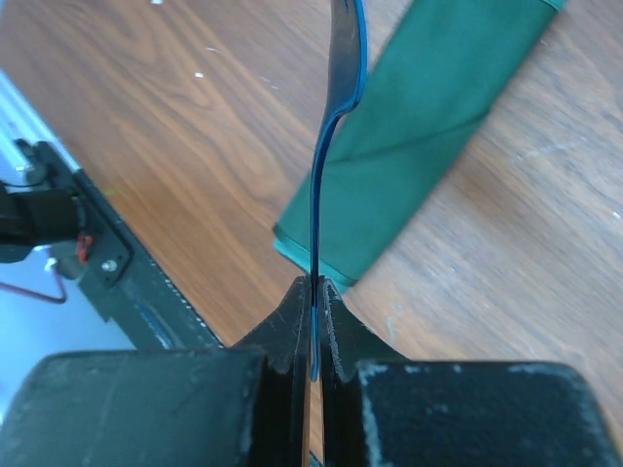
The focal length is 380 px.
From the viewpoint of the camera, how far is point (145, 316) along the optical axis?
0.452 m

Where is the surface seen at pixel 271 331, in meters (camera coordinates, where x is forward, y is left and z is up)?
(0.091, 0.011, -0.022)

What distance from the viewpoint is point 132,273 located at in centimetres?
45.0

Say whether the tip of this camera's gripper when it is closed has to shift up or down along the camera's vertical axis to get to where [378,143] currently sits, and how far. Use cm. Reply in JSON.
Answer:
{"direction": "up", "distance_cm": 8.9}

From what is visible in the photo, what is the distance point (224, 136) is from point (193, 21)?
0.362 ft

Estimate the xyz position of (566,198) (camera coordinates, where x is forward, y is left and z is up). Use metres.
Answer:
(0.251, -0.164, 0.027)

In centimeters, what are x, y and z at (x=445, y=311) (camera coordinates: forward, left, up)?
(30.0, -9.9, -5.7)

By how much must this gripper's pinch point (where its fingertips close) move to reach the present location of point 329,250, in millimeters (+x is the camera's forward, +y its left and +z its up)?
(159, -10, 9)

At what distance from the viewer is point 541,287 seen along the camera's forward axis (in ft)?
0.876

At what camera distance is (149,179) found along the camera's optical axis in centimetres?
41.7

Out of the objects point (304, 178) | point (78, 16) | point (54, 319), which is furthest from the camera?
point (54, 319)

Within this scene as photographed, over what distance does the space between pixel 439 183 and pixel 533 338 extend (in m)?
0.132

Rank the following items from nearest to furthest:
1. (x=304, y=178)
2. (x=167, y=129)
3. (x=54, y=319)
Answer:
(x=304, y=178) < (x=167, y=129) < (x=54, y=319)

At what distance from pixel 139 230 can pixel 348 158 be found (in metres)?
0.275

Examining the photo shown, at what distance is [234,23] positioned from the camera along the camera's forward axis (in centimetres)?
33.6

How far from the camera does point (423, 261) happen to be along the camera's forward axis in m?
0.301

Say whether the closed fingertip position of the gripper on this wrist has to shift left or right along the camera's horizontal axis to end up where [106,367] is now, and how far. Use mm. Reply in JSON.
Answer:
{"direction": "left", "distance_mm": 17}

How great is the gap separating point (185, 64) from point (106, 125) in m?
0.135

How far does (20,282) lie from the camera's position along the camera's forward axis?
22.02 inches

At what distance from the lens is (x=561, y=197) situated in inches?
9.93

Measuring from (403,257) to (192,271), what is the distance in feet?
0.758

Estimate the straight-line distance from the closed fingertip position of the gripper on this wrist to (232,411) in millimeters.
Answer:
118

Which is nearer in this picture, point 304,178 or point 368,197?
point 368,197

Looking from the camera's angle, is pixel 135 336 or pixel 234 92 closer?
pixel 234 92

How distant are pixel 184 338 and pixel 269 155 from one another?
0.234m

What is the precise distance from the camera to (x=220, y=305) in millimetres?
403
